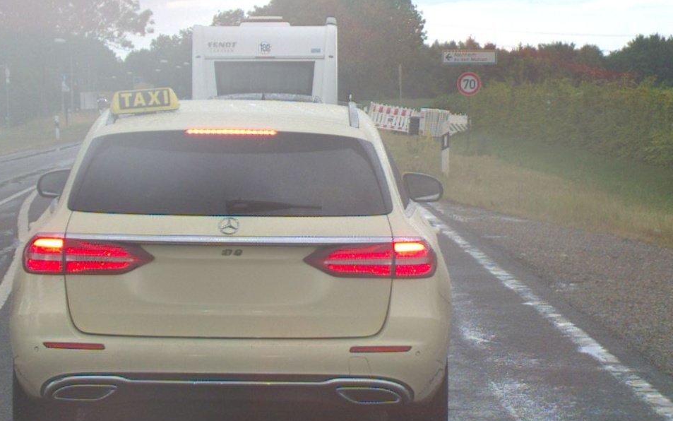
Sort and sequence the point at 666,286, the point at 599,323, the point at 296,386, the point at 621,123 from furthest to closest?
the point at 621,123 → the point at 666,286 → the point at 599,323 → the point at 296,386

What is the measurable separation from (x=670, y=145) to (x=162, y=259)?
129ft

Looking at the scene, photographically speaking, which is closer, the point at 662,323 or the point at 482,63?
the point at 662,323

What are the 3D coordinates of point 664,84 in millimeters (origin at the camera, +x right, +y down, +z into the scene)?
(7077, -2697, 52243)

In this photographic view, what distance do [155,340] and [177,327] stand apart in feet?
0.33

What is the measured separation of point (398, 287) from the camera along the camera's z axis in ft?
30.2

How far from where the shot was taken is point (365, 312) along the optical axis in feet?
30.4

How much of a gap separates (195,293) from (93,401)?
1.86 ft

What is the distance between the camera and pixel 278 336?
924 cm

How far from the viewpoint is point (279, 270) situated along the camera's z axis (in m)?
9.24

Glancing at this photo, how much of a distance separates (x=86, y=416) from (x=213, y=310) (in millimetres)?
628

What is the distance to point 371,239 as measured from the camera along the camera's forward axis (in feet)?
30.6

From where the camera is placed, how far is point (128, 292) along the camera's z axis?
9240mm

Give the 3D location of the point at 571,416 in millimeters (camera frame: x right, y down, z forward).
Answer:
(1103, 959, 11414)

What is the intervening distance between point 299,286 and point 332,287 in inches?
5.2

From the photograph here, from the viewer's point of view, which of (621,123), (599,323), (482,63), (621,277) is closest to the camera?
(599,323)

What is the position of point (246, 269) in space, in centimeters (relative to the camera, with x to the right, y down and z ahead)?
(-35, 23, 928)

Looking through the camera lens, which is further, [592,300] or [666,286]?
[666,286]

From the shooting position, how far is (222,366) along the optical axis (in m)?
9.19

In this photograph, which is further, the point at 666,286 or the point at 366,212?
the point at 666,286

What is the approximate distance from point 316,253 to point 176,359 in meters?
0.67

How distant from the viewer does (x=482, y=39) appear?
62.1 meters

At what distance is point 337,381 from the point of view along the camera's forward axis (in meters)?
9.21
